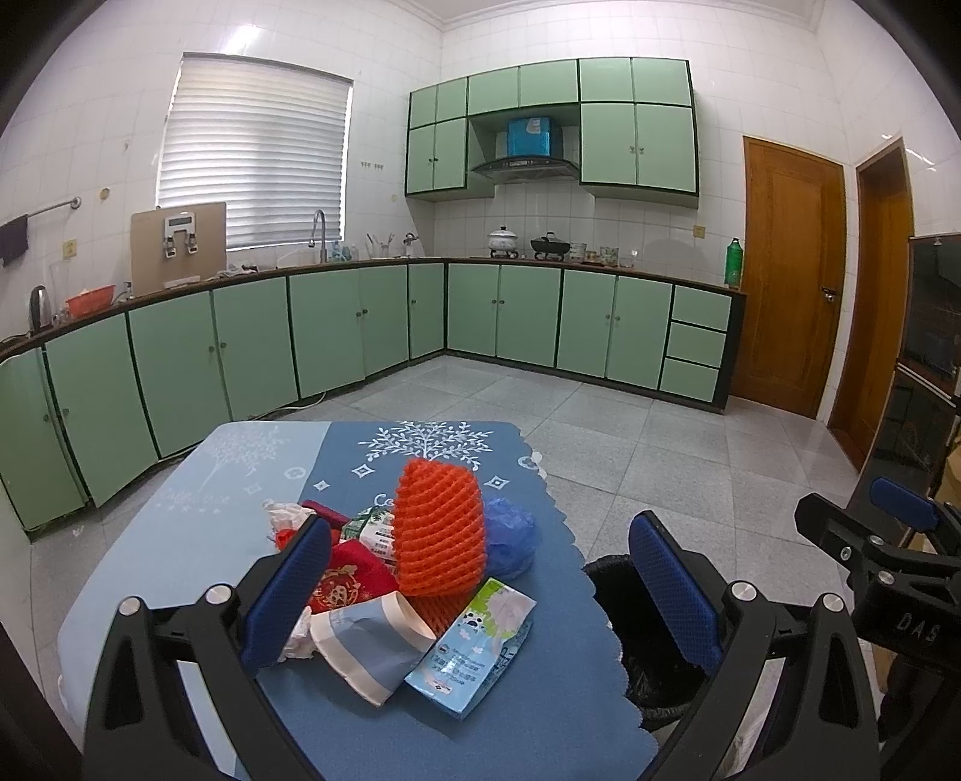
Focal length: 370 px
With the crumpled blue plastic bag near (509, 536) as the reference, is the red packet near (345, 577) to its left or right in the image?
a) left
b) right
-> a)
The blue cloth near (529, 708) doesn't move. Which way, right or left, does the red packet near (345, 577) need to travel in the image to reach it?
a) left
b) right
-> b)
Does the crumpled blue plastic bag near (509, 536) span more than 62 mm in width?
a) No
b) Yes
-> a)
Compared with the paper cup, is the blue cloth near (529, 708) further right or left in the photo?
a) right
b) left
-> a)
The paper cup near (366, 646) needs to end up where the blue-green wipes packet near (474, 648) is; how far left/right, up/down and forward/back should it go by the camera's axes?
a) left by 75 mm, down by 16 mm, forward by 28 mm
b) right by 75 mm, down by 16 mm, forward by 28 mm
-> b)
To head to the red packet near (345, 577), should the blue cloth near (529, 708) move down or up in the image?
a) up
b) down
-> a)
